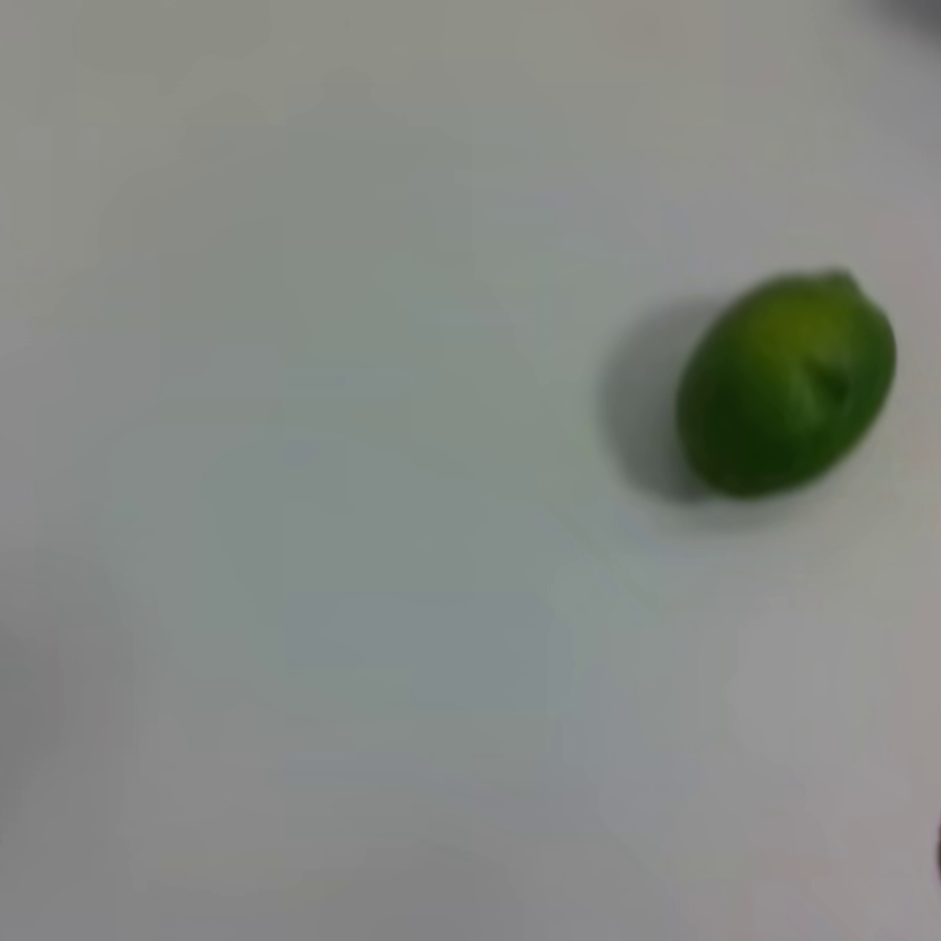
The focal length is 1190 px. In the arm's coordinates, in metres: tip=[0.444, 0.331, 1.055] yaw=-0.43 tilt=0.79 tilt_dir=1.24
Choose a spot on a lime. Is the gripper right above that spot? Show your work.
Lime: at (787, 381)
Where the gripper would land: (515, 900)
Error right in the image ≈ 0.095 m
Error up in the image ≈ 0.153 m
Image right, in the arm's axes = (cos(yaw), sin(yaw)) = (cos(-0.43), sin(-0.43)) = (0.909, -0.417)
Image up, in the arm's axes = (-sin(yaw), cos(yaw)) = (0.417, 0.909)
Move = error right * image right + error up * image up = 0.095 * (0.909, -0.417) + 0.153 * (0.417, 0.909) = (0.150, 0.099) m
Target = tip + move = (0.444, 0.331) + (0.150, 0.099) = (0.594, 0.430) m
Distance to move = sqrt(0.150^2 + 0.099^2) = 0.180 m
Lined up (within 0.02 m)? 0.180 >= 0.02, so no
